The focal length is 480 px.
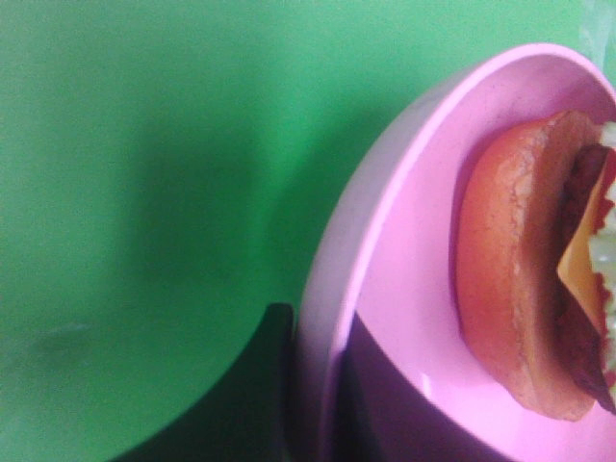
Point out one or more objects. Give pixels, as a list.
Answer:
- round pink plate (404, 279)
- burger (525, 279)

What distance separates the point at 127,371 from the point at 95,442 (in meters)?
0.02

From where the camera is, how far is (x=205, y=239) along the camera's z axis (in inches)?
6.73

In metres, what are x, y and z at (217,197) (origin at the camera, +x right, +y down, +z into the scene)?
(-0.033, -0.006, 0.173)

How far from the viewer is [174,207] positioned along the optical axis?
16.5cm

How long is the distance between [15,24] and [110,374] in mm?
110

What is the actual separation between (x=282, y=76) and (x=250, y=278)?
0.08 metres

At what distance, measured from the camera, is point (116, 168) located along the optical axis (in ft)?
0.51

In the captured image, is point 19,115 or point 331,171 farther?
point 331,171

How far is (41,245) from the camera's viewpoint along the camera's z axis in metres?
0.14

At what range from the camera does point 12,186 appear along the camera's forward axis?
5.52 inches

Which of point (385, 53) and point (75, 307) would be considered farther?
point (385, 53)

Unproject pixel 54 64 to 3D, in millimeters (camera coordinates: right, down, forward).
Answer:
(-75, -44, 144)

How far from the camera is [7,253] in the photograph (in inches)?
5.52

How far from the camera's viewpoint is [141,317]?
0.16 meters

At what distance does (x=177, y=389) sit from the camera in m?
0.17

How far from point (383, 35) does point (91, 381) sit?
0.17 meters
